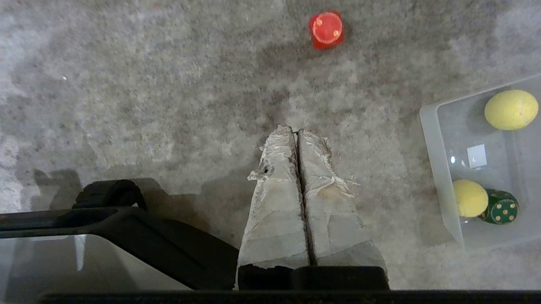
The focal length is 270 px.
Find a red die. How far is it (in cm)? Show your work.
Position in the image: (326, 26)
Edge pixels: (310, 33), (342, 25)
Size in pixels = sqrt((342 - 310)**2 + (33 - 25)**2) = 33 px
Actual size ~ 5.2 cm
Depth = focal length * actual size / size in pixels = 270 * 5.2 / 33 = 42.5 cm
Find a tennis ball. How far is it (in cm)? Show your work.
Position in the image: (512, 108)
Edge pixels: (507, 91), (516, 129)
Size in pixels = sqrt((516 - 507)**2 + (129 - 91)**2) = 39 px
Actual size ~ 6.5 cm
Depth = focal length * actual size / size in pixels = 270 * 6.5 / 39 = 45.0 cm
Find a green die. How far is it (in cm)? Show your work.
Position in the image: (500, 213)
Edge pixels: (496, 224), (503, 191)
Size in pixels = sqrt((503 - 496)**2 + (224 - 191)**2) = 34 px
Actual size ~ 5.8 cm
Depth = focal length * actual size / size in pixels = 270 * 5.8 / 34 = 46.1 cm
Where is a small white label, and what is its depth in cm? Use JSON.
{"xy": [476, 151], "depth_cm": 49.3}
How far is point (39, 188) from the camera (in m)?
0.571
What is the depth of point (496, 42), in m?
0.457
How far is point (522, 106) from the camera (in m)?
0.418
